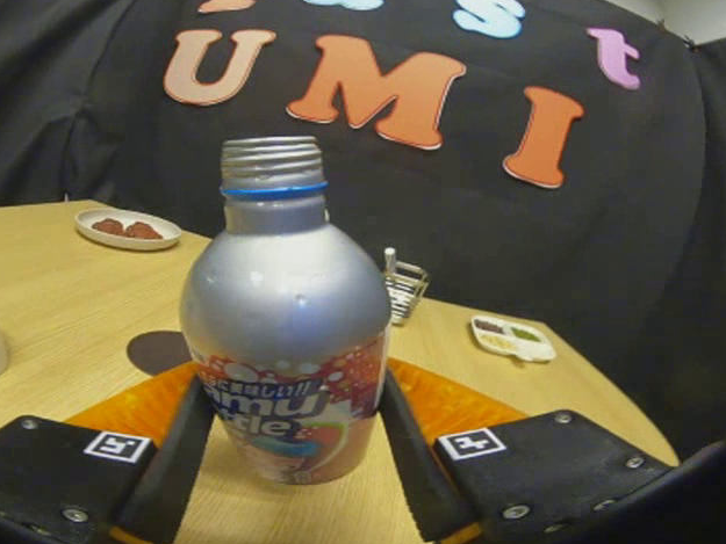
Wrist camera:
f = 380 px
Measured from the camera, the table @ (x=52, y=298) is 343 millimeters away.
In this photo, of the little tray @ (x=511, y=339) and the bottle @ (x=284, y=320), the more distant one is the little tray.
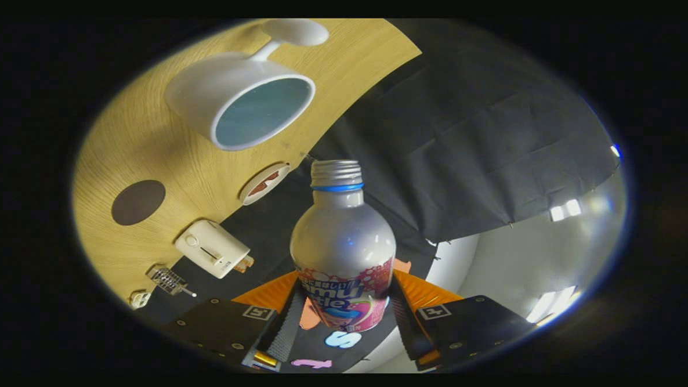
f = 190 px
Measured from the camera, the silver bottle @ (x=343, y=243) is 92 millimeters away.
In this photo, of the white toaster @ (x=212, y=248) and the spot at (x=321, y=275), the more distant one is the white toaster @ (x=212, y=248).
